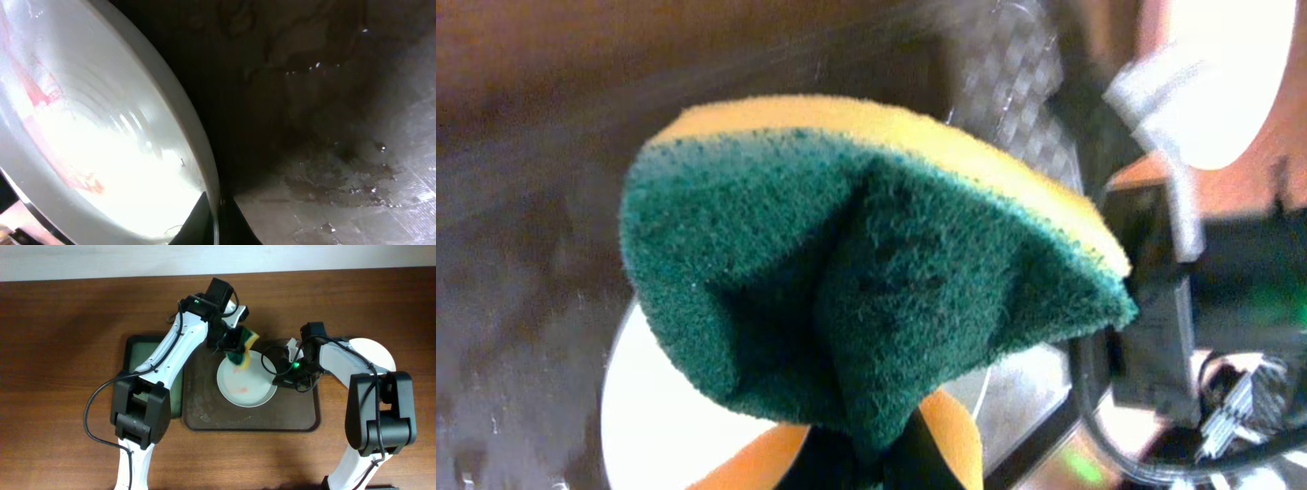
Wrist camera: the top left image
<question>Robot, how far forward along the gripper's pointing direction is the plate seen at (102, 135) from your fingertips in cm? Answer in a sentence.</question>
<answer>Only counting the approach direction, the plate seen at (102, 135) is forward of the fingertip plane by 5.0 centimetres.</answer>
<question>Which way is the plate seen at (102, 135) from the gripper, left or right? Answer in a sentence.</question>
<answer>Aligning the TCP with the plate seen at (102, 135) requires a shift to the left.</answer>
